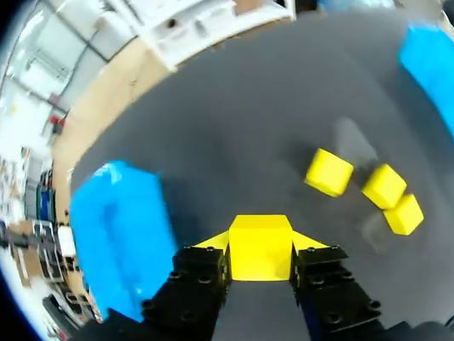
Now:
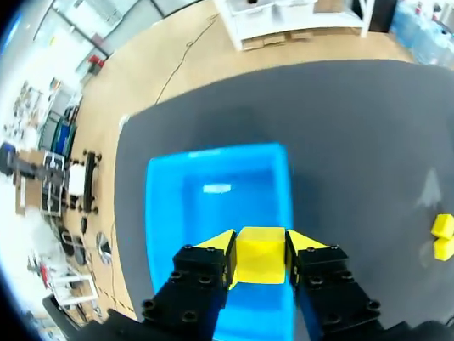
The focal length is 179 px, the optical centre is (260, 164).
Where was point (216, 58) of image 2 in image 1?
hidden
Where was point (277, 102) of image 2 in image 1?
[150, 117]
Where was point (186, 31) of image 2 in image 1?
[128, 71]
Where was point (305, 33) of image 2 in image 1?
[233, 39]
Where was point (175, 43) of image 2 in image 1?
[120, 86]
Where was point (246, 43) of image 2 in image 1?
[181, 67]
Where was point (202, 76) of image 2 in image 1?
hidden
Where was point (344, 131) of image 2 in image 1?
[205, 118]
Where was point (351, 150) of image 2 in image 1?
[214, 135]
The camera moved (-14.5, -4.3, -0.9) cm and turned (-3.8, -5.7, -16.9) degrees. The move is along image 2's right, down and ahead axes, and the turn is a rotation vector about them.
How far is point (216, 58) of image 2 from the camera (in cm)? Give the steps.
Same point in image 1: hidden, so can't triangulate
Depth by eye ≈ 125.3 cm
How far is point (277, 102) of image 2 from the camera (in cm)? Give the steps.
Same point in image 1: (150, 117)
Lens distortion: too large to triangulate
Depth by eye ≈ 25.7 cm
